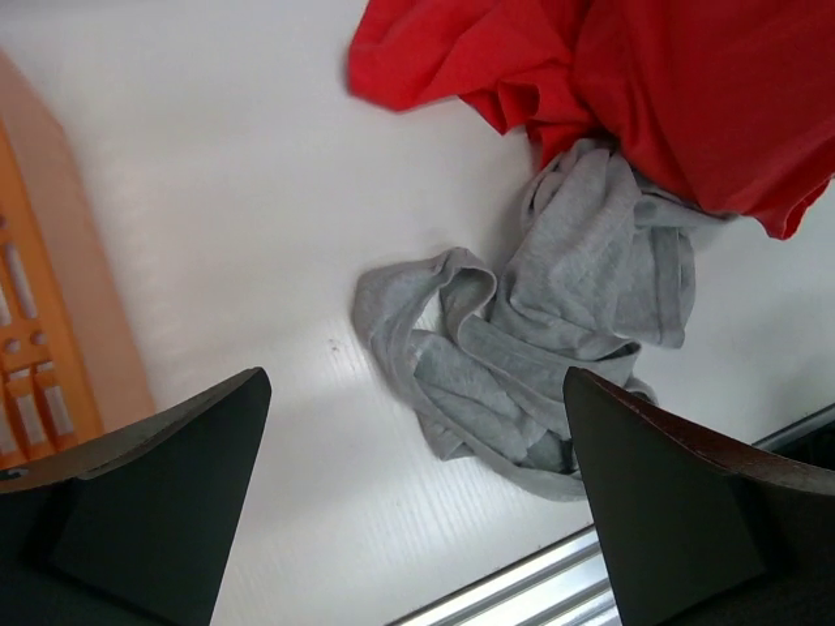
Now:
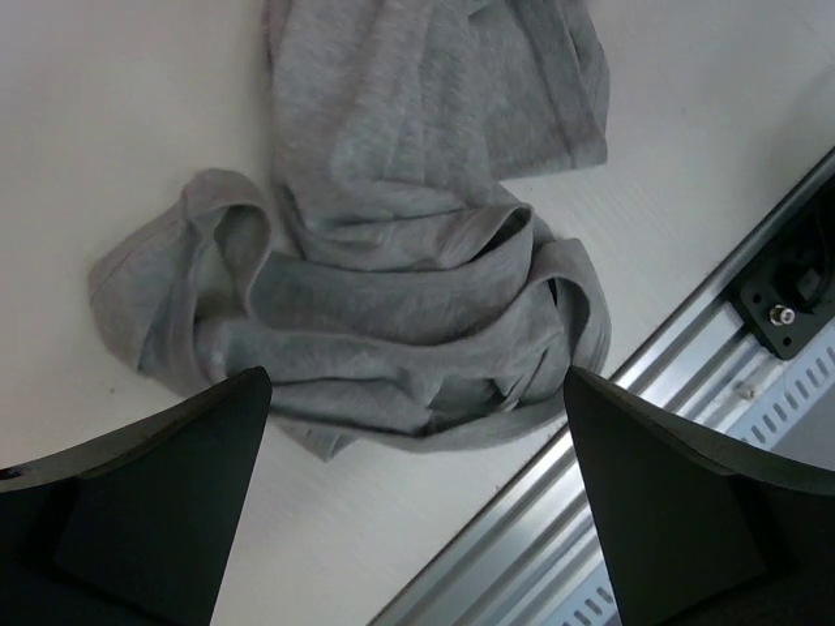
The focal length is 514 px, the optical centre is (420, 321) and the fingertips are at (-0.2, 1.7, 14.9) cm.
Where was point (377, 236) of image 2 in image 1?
[550, 322]
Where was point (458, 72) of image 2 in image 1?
[619, 258]
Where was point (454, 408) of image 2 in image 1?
[539, 462]
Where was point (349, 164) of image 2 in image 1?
[558, 275]
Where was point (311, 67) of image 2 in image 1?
[557, 220]
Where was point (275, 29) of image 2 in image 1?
[540, 198]
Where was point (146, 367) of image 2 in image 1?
[375, 339]
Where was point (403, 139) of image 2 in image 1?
[584, 277]
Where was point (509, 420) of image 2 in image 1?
[575, 483]
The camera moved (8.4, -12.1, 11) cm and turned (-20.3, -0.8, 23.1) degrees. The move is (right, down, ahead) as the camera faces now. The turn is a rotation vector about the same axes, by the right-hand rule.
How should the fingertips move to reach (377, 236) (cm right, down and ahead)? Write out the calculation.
Same point in image 1: (550, 322)
Lens distortion: small
Corrected for the turn = (550, 322) rotated by (20.3, 0.8, -23.1) degrees = (519, 77)
Disparity in y = 77 − 236 = -159 px
Pixels from centre = 77 − 321 = -244 px
Depth = (focal length × move down − pixels from centre × move ahead) / disparity = (514 × (-12.1) − (-244) × 11) / (-159) = (-6219.4 − (-2684)) / (-159) = -3535.4 / (-159) = 22.2 cm
Right of the camera = (x − centre x) × depth / focal length = (377 − 420) × 22.2 / 514 = -1.9 cm
Down from the camera = (y − centre y) × depth / focal length = (236 − 321) × 22.2 / 514 = -3.7 cm
Offset = (right, down, depth) − fingertips = (-1.9, -3.7, 22.2) − (-0.2, 1.7, 14.9) = (-1.7, -5.4, 7.3) cm
Between the fingers? no
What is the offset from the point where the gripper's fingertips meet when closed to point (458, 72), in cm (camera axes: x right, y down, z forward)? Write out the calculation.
Same point in image 1: (619, 258)
Lens distortion: small
Corrected for the turn = (619, 258) rotated by (20.3, 0.8, -23.1) degrees = (570, -31)
Disparity in x = 570 − 458 = 112 px
Pixels from centre = 570 − 420 = 150 px
Depth = (focal length × move right − pixels from centre × move ahead) / disparity = (514 × 8.4 − 150 × 11) / 112 = (4317.6 − 1650) / 112 = 2667.6 / 112 = 23.8 cm
Right of the camera = (x − centre x) × depth / focal length = (458 − 420) × 23.8 / 514 = 1.8 cm
Down from the camera = (y − centre y) × depth / focal length = (72 − 321) × 23.8 / 514 = -11.5 cm
Offset = (right, down, depth) − fingertips = (1.8, -11.5, 23.8) − (-0.2, 1.7, 14.9) = (2.0, -13.2, 8.9) cm
Between the fingers? no
